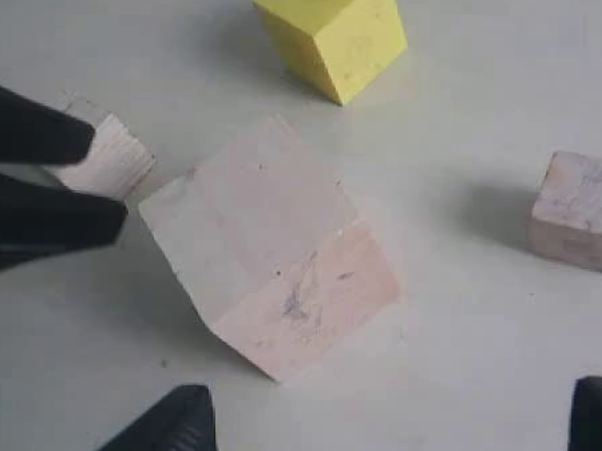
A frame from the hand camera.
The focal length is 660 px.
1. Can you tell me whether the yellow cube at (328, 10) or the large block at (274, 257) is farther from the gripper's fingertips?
yellow cube
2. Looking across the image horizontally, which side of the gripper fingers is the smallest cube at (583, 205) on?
right
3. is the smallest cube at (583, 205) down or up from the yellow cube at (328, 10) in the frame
down
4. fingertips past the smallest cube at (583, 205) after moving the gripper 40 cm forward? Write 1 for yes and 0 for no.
1
